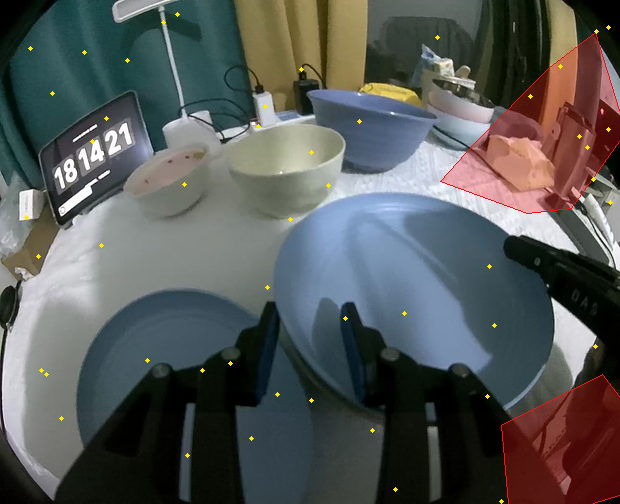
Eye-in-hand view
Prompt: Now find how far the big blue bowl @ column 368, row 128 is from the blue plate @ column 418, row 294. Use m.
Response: 0.165 metres.

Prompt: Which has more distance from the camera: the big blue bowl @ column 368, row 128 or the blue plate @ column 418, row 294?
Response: The big blue bowl.

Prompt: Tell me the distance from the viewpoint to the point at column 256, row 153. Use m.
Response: 0.253 metres.

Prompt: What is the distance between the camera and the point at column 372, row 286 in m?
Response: 0.176 metres.

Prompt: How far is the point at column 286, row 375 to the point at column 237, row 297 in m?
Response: 0.084 metres.

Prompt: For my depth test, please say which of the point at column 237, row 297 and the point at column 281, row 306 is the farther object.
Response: The point at column 237, row 297.

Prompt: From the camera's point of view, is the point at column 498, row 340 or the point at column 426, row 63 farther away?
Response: The point at column 426, row 63.

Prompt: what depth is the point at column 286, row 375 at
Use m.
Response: 0.124 metres.

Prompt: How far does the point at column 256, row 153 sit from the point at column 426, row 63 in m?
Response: 0.442 metres.

